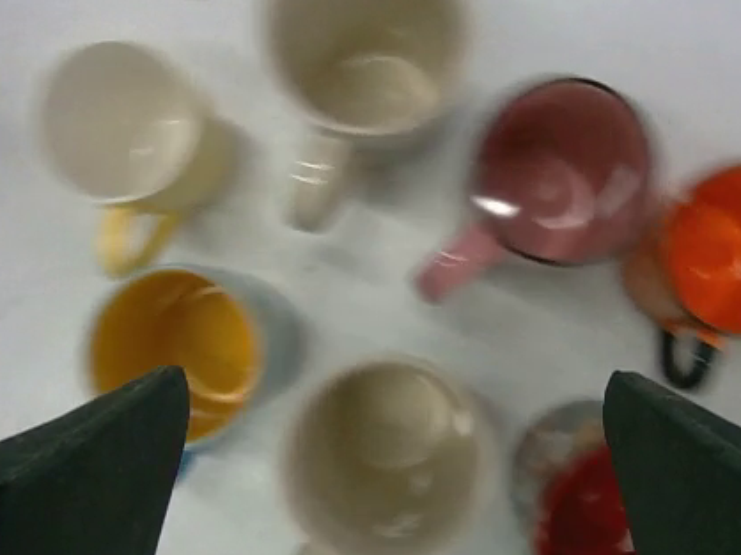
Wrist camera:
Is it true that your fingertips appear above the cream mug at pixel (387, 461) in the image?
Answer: Yes.
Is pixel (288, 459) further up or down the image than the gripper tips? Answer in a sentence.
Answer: Pixel (288, 459) is further down in the image.
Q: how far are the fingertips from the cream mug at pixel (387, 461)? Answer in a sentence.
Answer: The cream mug at pixel (387, 461) is located 286 mm from the end effector's fingertips.
